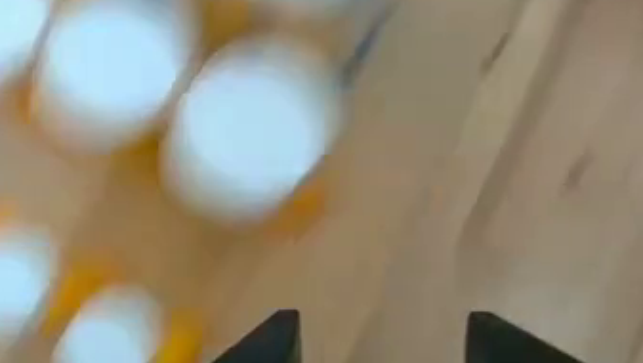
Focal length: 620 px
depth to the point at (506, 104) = 387 millimeters
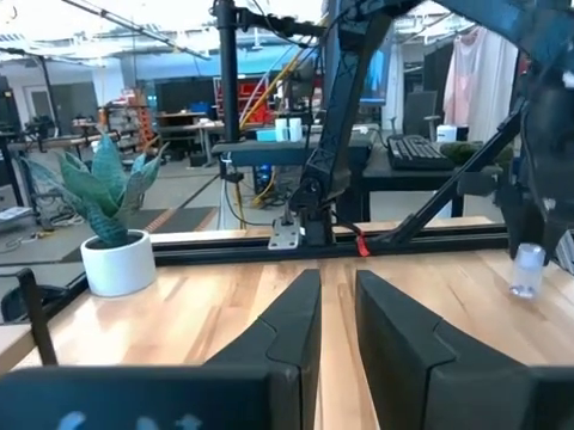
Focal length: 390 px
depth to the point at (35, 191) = 4291 millimeters
